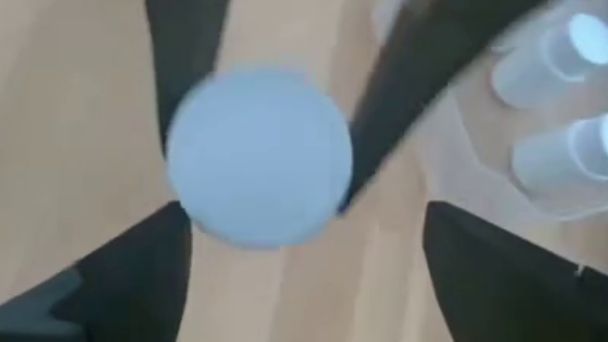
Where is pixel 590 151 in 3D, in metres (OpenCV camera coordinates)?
(0.170, -0.012, 0.321)

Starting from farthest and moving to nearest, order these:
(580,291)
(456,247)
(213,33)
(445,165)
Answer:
(445,165) > (213,33) > (456,247) > (580,291)

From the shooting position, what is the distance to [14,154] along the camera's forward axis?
0.270 m

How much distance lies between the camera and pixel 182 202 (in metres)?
0.104

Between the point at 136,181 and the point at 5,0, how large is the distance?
0.452ft

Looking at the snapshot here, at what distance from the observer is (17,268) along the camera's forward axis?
0.257m

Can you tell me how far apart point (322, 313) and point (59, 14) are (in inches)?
9.52

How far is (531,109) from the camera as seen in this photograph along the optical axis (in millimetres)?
397

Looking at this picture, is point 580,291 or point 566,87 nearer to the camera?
point 580,291

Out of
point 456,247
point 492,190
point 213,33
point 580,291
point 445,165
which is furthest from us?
point 445,165

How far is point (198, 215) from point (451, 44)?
6.3cm

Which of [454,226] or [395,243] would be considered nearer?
[454,226]

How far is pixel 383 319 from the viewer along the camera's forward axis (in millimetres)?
318

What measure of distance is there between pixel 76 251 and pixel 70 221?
1.7 cm

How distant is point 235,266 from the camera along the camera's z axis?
0.296 meters

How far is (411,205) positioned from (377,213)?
0.085 ft

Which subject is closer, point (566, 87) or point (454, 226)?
point (454, 226)

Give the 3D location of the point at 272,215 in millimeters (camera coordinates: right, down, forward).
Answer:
(-7, 9, 105)

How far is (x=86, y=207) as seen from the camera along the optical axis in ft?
0.906

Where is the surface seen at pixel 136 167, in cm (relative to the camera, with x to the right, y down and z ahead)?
(-9.9, -0.2, 29.1)

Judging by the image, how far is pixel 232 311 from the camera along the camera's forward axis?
0.289 meters

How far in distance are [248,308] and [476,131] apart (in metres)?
0.206

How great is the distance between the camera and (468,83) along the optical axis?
0.385m
